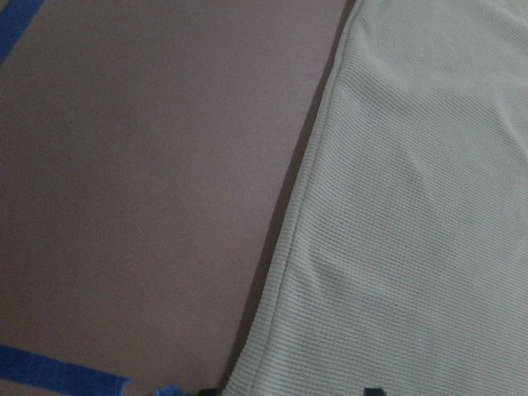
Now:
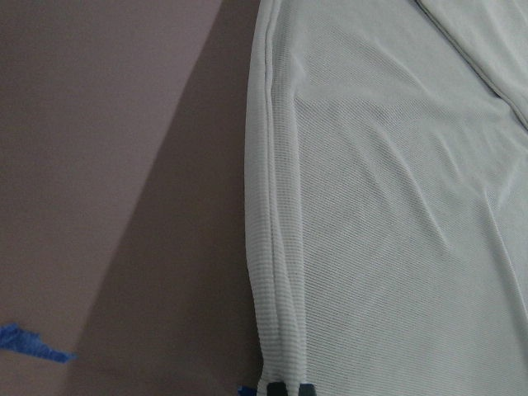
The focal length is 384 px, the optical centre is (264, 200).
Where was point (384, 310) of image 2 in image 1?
out of view
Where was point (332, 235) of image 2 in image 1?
[506, 257]
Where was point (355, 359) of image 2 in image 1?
out of view
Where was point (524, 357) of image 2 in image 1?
out of view
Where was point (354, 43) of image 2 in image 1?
[502, 25]
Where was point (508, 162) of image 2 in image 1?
out of view
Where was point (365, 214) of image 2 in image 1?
out of view
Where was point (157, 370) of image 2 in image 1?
out of view
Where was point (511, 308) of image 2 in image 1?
out of view
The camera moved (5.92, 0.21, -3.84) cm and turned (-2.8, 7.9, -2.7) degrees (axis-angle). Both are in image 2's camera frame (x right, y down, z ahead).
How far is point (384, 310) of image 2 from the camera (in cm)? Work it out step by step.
Same point in image 1: out of view, so can't triangulate
Depth by eye ≈ 30.4 cm
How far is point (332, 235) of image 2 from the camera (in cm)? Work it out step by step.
Same point in image 1: (506, 257)
Lens distortion: small
Without the rotation = (506, 257) rotated by (2.8, -7.9, 2.7) degrees = (434, 244)
Parallax in x = 434 − 332 = 102 px
Pixels from centre = 434 − 264 = 170 px
Depth = (focal length × move right − pixels from centre × move ahead) / parallax = (384 × 5.92 − 170 × (-3.84)) / 102 = (2273.28 − (-652.8)) / 102 = 2926.08 / 102 = 28.7 cm
